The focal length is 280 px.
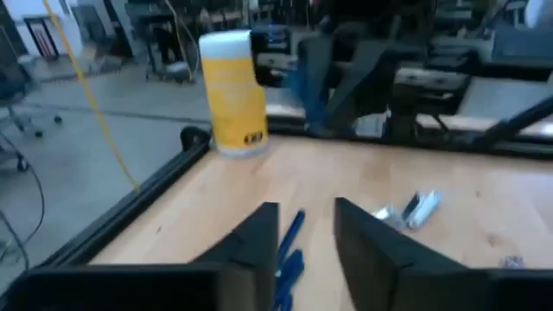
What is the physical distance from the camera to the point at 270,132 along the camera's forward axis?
620 millimetres

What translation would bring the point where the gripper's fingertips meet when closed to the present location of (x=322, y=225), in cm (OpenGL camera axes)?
(4.8, -7.1, -26.2)

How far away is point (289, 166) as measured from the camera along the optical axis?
504 millimetres

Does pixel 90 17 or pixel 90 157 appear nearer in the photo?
pixel 90 157

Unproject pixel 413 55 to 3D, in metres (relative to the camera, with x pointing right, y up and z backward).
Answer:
(0.098, 0.075, -0.203)

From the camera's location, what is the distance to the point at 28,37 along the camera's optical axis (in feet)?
16.150

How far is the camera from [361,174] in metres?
0.467

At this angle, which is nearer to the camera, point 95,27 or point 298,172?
point 298,172

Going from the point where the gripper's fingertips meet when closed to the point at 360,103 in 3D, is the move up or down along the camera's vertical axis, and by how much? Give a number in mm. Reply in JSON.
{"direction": "up", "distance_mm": 60}

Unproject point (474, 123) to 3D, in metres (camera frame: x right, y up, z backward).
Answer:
(0.407, 0.071, -0.576)

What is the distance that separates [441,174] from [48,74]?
20.491ft

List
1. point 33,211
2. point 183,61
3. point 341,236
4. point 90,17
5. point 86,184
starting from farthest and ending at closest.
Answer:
point 90,17 → point 183,61 → point 86,184 → point 33,211 → point 341,236

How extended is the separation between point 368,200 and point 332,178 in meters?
0.076

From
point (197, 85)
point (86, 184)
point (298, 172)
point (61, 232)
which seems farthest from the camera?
point (197, 85)

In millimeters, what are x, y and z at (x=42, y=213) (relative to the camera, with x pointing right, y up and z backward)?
(-1514, -356, -1776)

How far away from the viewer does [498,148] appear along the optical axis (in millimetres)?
483

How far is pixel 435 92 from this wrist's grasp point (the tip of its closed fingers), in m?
0.169

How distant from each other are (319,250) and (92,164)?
8.218 feet

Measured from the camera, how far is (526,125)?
454 mm

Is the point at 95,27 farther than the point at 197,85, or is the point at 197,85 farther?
the point at 95,27

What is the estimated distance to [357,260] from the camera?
81mm

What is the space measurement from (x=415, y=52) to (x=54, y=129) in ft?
12.259

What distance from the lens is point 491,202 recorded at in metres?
0.390

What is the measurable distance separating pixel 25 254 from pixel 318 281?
6.133 ft

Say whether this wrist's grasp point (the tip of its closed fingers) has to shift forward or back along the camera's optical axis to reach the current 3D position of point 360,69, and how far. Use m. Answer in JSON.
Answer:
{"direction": "forward", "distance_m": 0.086}

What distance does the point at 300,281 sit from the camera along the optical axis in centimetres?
30.2
